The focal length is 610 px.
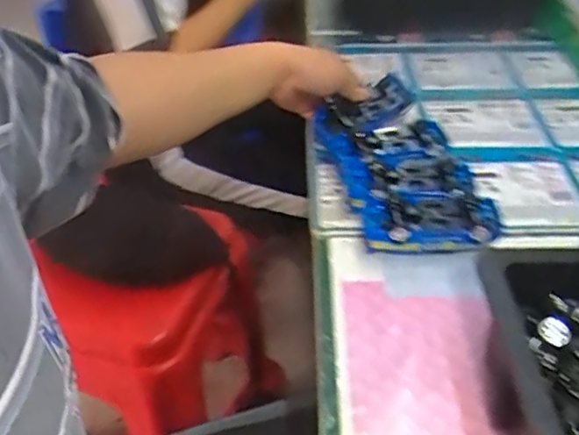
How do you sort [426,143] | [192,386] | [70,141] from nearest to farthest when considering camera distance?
[70,141] → [426,143] → [192,386]

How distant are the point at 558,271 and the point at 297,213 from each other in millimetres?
632

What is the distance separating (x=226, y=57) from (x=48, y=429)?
546 mm

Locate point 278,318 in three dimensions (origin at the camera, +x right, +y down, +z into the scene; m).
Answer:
(-0.028, 0.255, 1.526)

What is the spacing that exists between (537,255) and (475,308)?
0.303ft

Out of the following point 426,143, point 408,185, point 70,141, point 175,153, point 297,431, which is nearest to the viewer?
point 70,141

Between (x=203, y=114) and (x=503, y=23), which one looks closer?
(x=203, y=114)

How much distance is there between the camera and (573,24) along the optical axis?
1042 millimetres

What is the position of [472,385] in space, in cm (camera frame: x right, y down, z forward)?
(14.6, 13.4, 48.3)

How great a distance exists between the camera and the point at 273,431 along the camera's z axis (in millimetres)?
576

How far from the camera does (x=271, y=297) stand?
1541 mm

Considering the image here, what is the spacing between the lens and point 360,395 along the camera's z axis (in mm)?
476

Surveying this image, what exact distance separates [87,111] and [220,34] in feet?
1.988

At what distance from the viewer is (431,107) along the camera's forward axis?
2.688ft

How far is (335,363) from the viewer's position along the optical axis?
0.494 metres

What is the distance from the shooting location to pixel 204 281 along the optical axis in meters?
0.881

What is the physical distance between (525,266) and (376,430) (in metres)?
0.167

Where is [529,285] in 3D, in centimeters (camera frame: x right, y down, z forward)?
(18.3, 5.2, 46.3)

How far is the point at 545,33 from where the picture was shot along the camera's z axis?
1.112 metres

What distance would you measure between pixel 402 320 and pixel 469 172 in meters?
0.199

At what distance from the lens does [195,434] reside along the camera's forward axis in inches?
23.58

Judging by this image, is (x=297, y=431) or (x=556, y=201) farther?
(x=556, y=201)

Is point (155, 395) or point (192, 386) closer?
point (155, 395)
